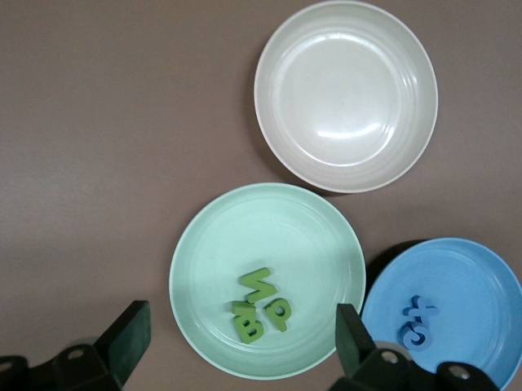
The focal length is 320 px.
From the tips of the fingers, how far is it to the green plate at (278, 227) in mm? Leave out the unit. 177
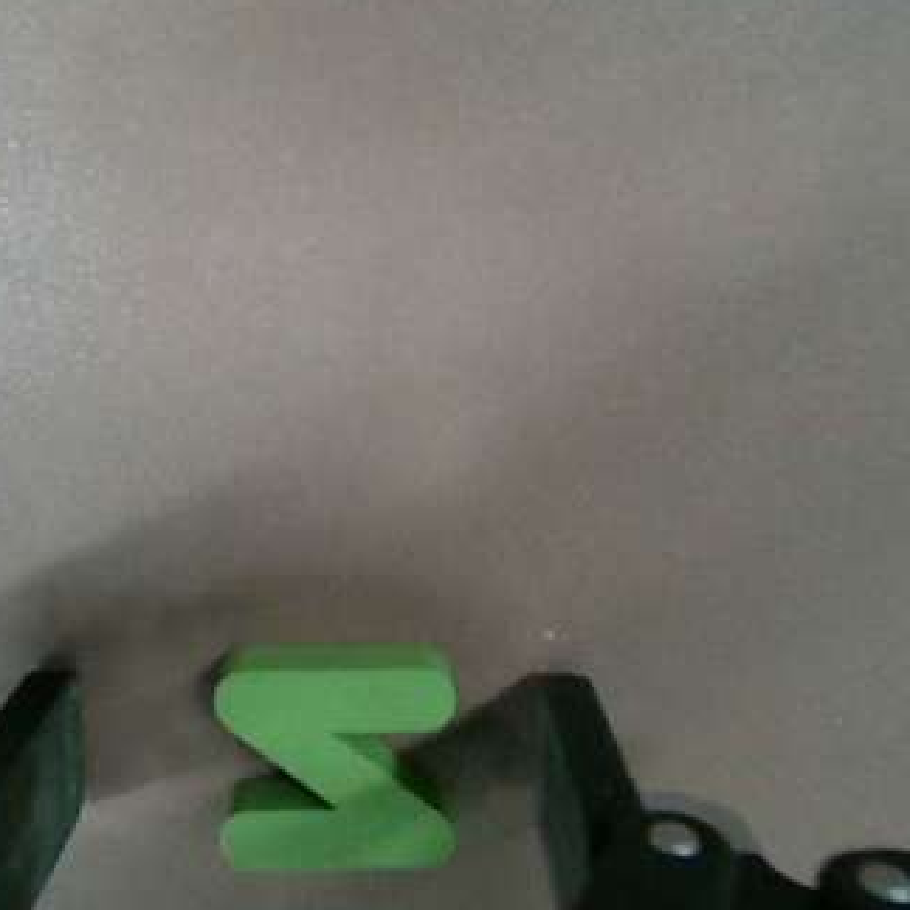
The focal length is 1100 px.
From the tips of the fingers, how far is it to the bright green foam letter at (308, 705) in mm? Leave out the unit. 26
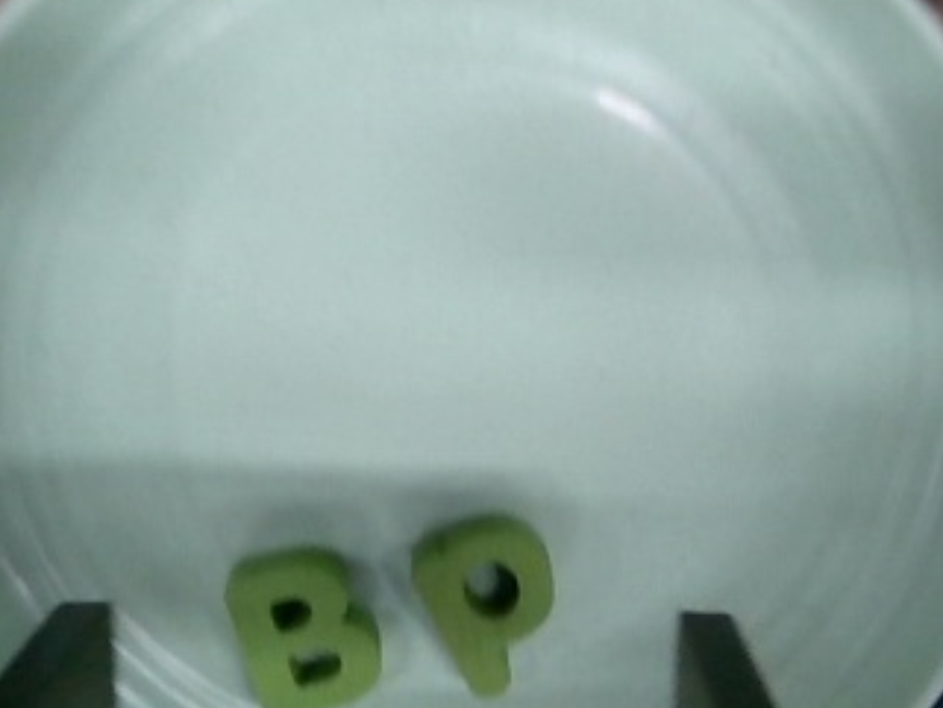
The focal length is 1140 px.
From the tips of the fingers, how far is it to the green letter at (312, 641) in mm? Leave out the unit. 49
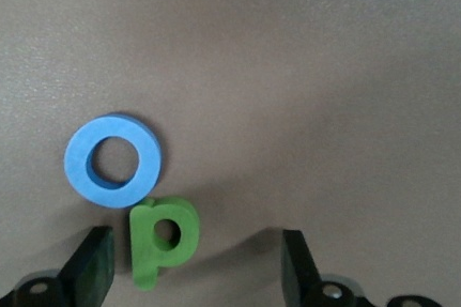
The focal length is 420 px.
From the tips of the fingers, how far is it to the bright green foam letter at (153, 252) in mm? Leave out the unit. 24
